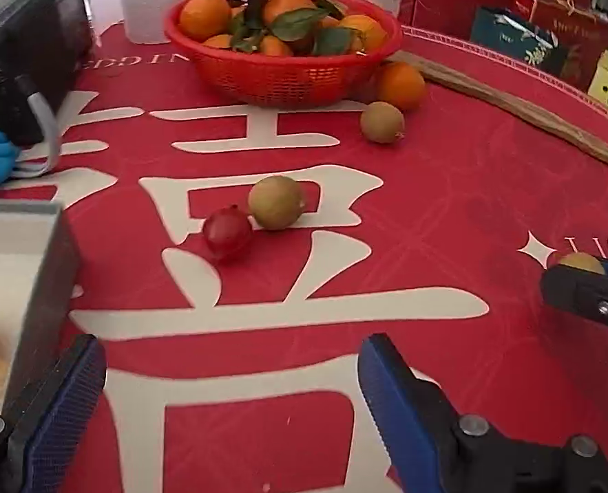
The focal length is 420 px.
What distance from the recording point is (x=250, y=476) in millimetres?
132

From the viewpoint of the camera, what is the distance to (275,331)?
171 millimetres

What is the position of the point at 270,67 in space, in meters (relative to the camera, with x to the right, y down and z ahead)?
(-0.016, -0.103, 0.227)

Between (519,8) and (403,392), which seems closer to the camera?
(403,392)

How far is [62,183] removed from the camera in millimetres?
214

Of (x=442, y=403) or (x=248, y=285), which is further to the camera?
(x=248, y=285)

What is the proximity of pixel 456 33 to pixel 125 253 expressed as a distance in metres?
1.47

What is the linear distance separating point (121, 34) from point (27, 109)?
0.19 m

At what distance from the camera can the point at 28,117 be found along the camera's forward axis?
0.713 ft

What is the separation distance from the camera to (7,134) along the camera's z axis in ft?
0.72

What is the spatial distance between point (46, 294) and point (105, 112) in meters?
0.17

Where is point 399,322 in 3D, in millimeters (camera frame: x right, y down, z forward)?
(42, 33, 179)

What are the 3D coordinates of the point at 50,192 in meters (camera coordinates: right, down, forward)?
(-0.143, -0.030, 0.209)

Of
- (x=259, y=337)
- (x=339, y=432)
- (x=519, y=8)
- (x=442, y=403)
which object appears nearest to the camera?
(x=442, y=403)

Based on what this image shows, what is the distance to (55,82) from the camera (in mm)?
246

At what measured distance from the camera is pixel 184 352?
160 millimetres

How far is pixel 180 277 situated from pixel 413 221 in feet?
0.40

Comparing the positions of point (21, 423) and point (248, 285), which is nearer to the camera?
point (21, 423)

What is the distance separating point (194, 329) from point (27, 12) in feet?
0.73

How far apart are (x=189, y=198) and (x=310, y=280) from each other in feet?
0.26

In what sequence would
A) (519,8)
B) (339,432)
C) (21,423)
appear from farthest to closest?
(519,8), (339,432), (21,423)

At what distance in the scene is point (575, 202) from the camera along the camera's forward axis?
0.812ft

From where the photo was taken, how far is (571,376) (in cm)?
16.6
